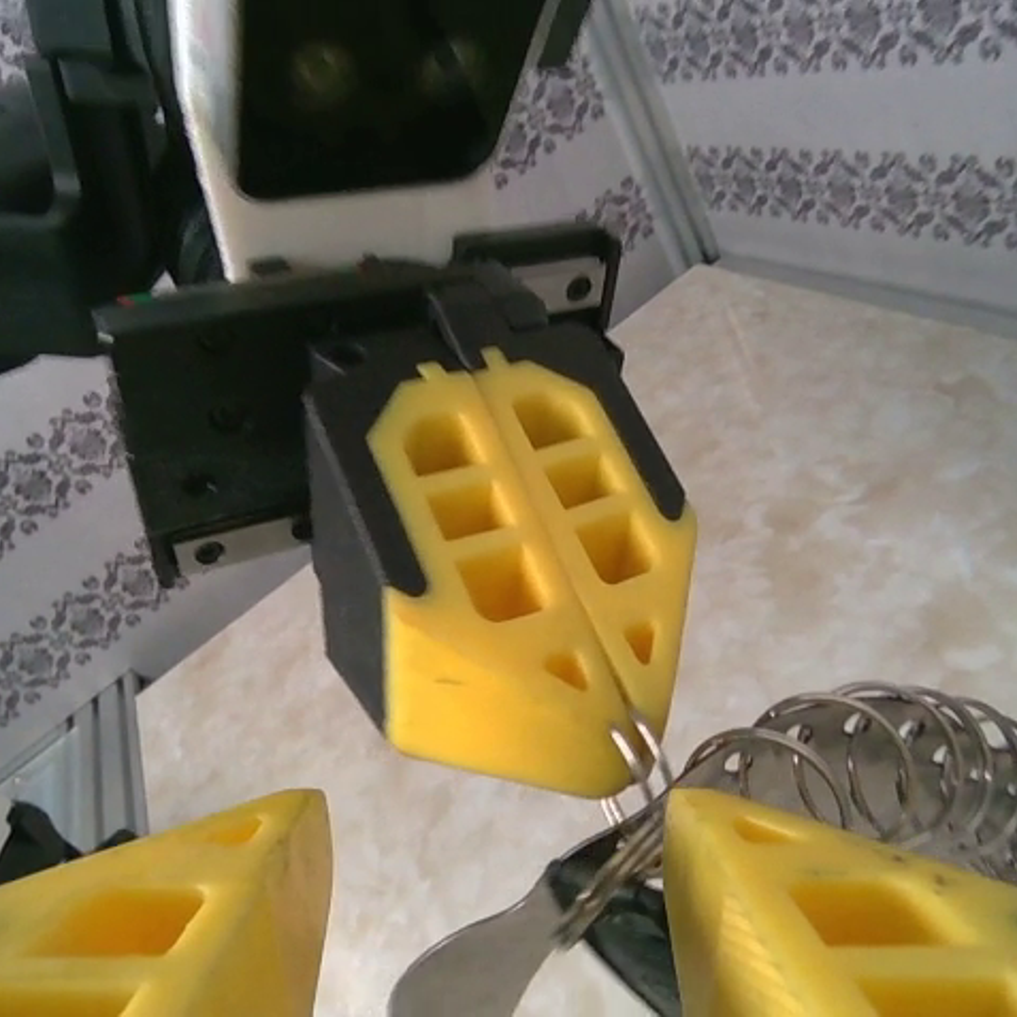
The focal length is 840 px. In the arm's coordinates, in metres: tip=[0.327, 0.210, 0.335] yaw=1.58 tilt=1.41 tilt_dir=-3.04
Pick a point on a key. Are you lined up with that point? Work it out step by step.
Key: pixel (525, 958)
Spot straight below the gripper: below the picture
Offset right in the picture ≈ -0.016 m
Offset up in the picture ≈ 0.005 m
Picture right, in the arm's axes = (cos(yaw), sin(yaw)) = (cos(1.58), sin(1.58)) = (-0.009, 1.000)
Picture up, in the arm's axes = (-sin(yaw), cos(yaw)) = (-1.000, -0.009)
Move = offset right × picture right + offset up × picture up = -0.016 × (-0.009, 1.000) + 0.005 × (-1.000, -0.009) = (-0.005, -0.016) m
Goal = tip + move = (0.327, 0.210) + (-0.005, -0.016) = (0.322, 0.194) m
Distance to move = √((-0.005)² + (-0.016)²) = 0.017 m
Lined up (within 0.02 m)? 0.017 < 0.02, so yes
